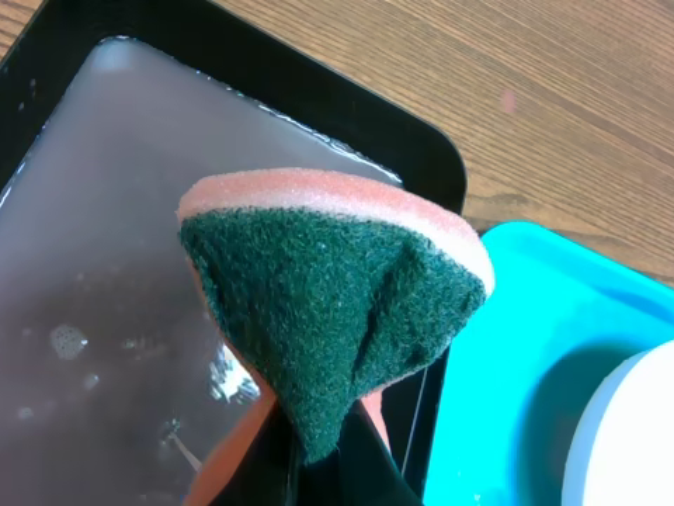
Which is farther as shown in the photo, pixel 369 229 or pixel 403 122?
pixel 403 122

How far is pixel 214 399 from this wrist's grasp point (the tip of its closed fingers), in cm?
10.9

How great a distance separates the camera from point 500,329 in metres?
0.258

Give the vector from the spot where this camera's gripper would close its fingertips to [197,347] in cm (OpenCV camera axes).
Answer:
(-5.4, 0.6, 9.6)

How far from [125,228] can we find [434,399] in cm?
15.8

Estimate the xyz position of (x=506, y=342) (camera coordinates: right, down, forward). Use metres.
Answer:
(0.094, 0.050, 0.258)

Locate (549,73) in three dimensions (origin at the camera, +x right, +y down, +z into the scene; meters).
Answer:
(0.152, -0.129, 0.333)

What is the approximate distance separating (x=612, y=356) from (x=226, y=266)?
29.3 centimetres

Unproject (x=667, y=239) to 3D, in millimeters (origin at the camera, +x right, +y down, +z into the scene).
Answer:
(242, -10, 342)

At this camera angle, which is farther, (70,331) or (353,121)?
(353,121)

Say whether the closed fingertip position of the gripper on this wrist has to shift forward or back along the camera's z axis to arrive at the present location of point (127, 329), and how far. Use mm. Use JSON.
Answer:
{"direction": "forward", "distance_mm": 87}

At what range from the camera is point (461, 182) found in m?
0.216

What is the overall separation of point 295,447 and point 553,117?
321mm

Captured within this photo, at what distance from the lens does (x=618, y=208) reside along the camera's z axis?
328mm

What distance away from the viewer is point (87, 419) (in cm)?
16.9

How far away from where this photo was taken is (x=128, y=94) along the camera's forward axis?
0.668ft

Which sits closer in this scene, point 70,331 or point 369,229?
point 369,229

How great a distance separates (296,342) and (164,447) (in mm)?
138

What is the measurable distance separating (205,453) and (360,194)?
158mm

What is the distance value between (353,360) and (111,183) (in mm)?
161

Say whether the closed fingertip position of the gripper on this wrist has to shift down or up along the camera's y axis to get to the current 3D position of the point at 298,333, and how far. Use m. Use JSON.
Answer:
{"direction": "up", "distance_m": 0.021}

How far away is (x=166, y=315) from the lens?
0.189 meters

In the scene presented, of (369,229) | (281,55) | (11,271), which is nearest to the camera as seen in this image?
(369,229)

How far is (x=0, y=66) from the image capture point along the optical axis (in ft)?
0.491

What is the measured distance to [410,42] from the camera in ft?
0.939

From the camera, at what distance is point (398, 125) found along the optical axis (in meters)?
0.219

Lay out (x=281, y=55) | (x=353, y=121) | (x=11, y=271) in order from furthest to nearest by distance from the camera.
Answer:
1. (x=353, y=121)
2. (x=281, y=55)
3. (x=11, y=271)
